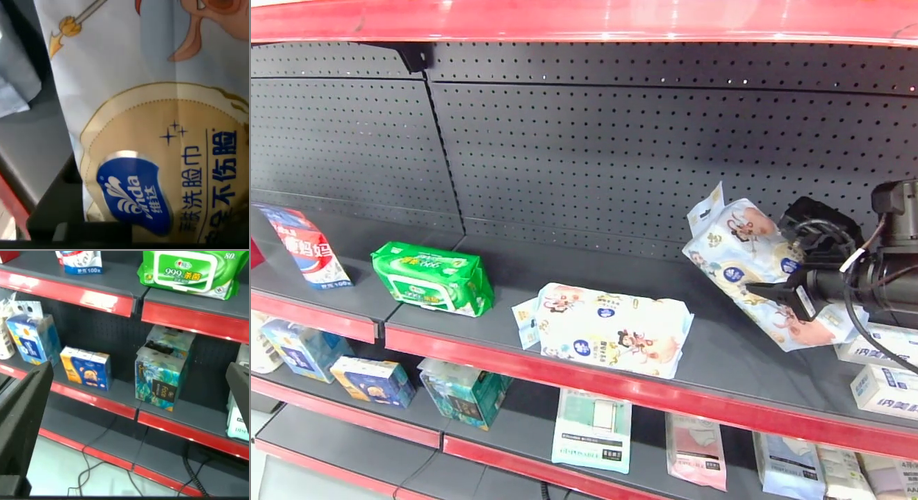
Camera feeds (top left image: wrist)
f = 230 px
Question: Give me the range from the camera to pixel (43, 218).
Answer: approximately 7.6 cm

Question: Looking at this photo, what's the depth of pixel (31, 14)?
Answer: approximately 26.3 cm

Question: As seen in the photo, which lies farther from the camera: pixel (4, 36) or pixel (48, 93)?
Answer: pixel (48, 93)

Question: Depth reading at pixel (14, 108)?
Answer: approximately 23.3 cm

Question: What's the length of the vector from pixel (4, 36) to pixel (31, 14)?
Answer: approximately 11.8 cm

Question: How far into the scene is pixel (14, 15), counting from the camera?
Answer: approximately 26.1 cm

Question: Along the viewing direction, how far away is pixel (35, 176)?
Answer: approximately 23.2 cm

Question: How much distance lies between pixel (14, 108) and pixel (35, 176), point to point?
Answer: approximately 6.8 cm

